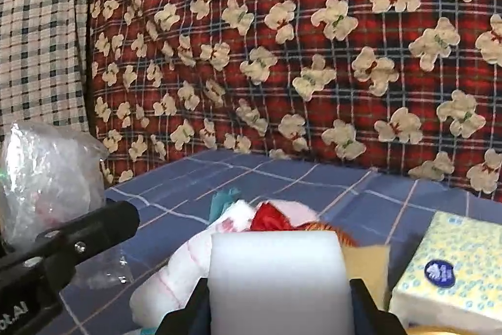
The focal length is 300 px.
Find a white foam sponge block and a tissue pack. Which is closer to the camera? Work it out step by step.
White foam sponge block: at (279, 286), depth ≈ 10.8 cm
Tissue pack: at (461, 280), depth ≈ 16.5 cm
Depths: 10.8 < 16.5
Closer: white foam sponge block
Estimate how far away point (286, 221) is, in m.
0.235
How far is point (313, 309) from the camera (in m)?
0.103
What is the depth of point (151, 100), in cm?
71.2
